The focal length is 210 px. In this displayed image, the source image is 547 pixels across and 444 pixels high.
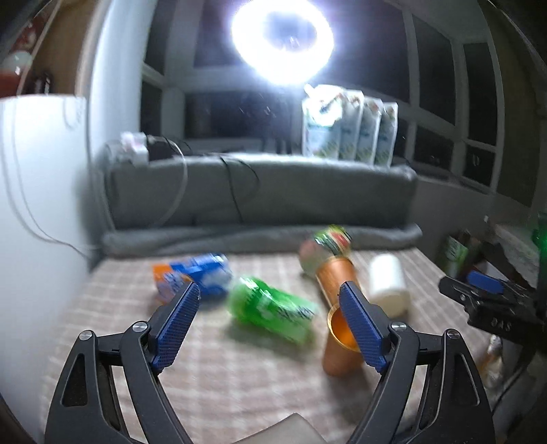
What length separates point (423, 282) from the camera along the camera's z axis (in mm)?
369

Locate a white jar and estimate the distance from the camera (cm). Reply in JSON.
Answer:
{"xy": [387, 285], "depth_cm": 27.7}

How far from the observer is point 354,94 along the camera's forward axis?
490 mm

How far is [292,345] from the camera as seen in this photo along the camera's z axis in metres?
0.257

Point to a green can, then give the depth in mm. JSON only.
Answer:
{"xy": [270, 309], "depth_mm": 254}

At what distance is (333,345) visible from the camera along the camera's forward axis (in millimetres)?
179

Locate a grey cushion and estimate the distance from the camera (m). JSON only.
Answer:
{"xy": [259, 191], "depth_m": 0.455}

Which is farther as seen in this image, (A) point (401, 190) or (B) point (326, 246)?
(A) point (401, 190)

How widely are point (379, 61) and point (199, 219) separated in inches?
60.18

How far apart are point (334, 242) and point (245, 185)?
0.717 ft

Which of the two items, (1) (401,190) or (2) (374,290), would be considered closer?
(2) (374,290)

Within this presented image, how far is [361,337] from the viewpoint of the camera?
7.9 centimetres

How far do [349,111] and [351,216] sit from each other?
1.021 feet

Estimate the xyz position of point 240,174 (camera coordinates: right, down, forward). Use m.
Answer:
(-0.062, -0.113, 0.432)

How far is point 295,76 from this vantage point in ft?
1.456

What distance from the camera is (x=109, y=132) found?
42.2 cm

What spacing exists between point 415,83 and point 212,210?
1.721 m

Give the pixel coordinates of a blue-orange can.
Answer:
(195, 277)

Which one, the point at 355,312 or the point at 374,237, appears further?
the point at 374,237

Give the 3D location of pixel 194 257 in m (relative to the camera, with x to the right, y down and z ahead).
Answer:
(-0.161, 0.065, 0.429)

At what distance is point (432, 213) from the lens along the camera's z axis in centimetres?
55.5
